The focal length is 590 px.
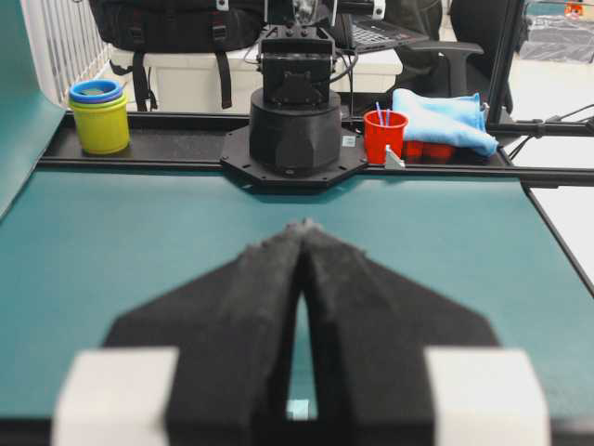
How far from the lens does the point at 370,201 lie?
0.763 meters

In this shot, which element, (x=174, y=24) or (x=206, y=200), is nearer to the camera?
(x=206, y=200)

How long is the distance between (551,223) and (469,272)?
0.162 meters

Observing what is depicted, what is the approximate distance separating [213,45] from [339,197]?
663 mm

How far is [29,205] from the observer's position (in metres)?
0.748

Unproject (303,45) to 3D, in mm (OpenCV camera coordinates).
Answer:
(21, -218, 740)

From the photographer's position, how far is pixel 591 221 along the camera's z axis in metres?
0.735

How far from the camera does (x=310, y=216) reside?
28.63 inches

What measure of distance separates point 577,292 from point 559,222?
0.146 m

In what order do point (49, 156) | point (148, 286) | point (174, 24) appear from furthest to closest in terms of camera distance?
1. point (174, 24)
2. point (49, 156)
3. point (148, 286)

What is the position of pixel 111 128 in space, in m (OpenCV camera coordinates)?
(-0.258, -0.133, 0.871)

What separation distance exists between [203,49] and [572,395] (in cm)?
103.9

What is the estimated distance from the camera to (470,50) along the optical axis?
67.02 inches

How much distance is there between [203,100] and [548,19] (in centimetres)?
324.9

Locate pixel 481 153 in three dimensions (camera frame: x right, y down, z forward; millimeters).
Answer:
(297, -99, 898)

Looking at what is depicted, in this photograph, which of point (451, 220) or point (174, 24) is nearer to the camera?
point (451, 220)

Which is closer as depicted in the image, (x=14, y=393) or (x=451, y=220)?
(x=14, y=393)

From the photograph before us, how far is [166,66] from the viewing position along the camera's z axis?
5.018ft

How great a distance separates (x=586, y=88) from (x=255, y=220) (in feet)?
9.170

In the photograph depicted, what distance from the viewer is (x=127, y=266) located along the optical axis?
63.7 centimetres

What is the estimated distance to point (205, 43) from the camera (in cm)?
128.0

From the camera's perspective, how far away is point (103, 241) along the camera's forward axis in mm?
679

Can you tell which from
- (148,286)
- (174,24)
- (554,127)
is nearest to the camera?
(148,286)
